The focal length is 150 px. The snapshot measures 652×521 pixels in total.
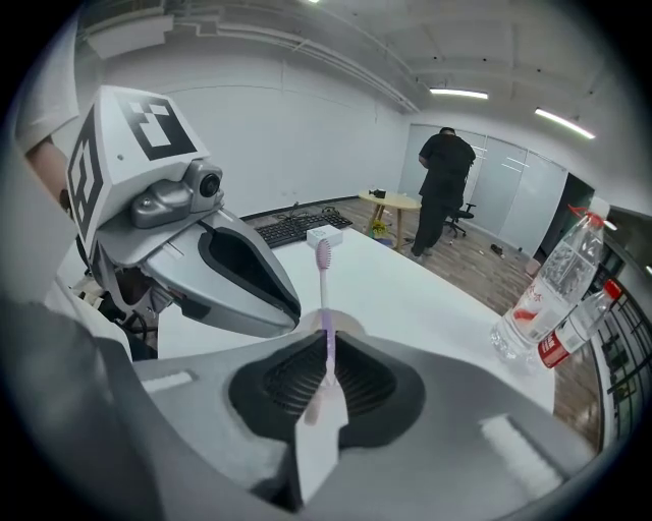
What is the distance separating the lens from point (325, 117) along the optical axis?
2.231 m

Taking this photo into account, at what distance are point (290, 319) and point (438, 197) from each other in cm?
166.3

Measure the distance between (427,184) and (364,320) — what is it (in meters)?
1.592

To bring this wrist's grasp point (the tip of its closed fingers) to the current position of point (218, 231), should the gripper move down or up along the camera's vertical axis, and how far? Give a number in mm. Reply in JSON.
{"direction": "up", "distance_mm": 71}

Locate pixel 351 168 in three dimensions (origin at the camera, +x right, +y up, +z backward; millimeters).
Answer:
(464, 2024, -3183)

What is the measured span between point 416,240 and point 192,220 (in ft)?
6.032

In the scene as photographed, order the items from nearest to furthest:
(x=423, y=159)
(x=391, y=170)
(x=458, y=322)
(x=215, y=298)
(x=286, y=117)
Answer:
1. (x=215, y=298)
2. (x=458, y=322)
3. (x=423, y=159)
4. (x=286, y=117)
5. (x=391, y=170)

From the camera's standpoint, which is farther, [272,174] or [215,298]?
[272,174]

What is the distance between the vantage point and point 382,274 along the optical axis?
1.126 ft

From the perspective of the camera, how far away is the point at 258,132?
5.879 feet

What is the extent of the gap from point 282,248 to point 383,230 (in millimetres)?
1190

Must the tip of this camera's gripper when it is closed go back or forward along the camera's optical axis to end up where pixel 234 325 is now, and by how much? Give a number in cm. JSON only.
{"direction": "back", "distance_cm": 2.7}

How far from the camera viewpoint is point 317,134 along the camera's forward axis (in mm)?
2340

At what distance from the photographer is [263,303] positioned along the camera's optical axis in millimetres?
90

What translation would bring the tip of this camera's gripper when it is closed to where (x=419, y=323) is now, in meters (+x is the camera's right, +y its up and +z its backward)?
(0.164, -0.066, -0.133)

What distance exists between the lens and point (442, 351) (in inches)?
7.52

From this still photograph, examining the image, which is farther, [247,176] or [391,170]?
[391,170]

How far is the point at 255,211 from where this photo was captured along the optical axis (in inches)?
94.53

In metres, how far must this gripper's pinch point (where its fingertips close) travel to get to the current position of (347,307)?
0.166

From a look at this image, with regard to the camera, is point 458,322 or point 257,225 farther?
point 257,225

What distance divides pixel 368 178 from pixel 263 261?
164.11 inches

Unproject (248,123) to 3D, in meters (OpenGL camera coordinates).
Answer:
(-1.213, 1.939, -1.628)

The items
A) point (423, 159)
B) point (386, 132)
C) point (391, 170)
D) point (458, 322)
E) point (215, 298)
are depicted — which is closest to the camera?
point (215, 298)

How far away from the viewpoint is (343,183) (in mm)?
3264

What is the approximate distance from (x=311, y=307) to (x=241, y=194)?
2.575 m

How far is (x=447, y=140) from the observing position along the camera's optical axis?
981 millimetres

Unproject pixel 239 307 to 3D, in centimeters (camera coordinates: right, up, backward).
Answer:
(-5.1, -2.8, -7.5)
